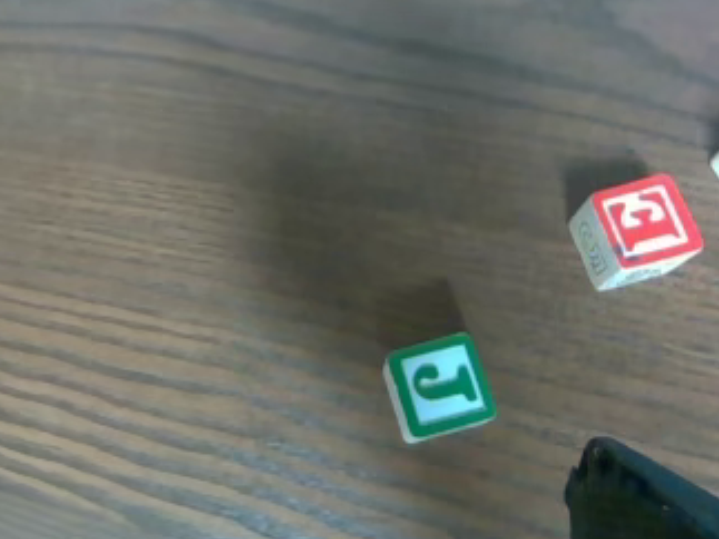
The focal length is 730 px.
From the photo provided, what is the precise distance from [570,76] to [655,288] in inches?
3.77

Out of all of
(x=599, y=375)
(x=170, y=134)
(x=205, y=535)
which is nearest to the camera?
(x=205, y=535)

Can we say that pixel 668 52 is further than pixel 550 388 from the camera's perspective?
Yes

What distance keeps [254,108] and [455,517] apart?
0.18m

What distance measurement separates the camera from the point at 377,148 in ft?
1.03

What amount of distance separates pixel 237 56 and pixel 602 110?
0.16m

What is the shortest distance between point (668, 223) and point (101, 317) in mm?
218

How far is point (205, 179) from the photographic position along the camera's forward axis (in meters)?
0.31

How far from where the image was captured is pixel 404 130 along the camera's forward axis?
31.6cm

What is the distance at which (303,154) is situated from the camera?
0.31m

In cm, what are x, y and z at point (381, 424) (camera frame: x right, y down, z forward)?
(0.7, 5.8, 28.2)

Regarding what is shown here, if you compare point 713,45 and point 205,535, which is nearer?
point 205,535

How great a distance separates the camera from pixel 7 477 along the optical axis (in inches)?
10.72

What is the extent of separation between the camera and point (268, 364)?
0.942ft

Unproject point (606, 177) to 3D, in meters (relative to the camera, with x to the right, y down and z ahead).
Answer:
(0.098, -0.038, 0.311)

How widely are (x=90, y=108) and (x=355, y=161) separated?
0.412 feet

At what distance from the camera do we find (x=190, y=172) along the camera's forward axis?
1.015 feet

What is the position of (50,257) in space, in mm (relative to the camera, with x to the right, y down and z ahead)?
(-134, -5, 298)

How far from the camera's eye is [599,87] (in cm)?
32.2

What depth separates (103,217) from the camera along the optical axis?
303mm

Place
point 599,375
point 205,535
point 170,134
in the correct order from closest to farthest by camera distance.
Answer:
1. point 205,535
2. point 599,375
3. point 170,134

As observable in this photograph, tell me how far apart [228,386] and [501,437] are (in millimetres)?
104

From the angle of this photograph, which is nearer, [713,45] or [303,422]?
[303,422]
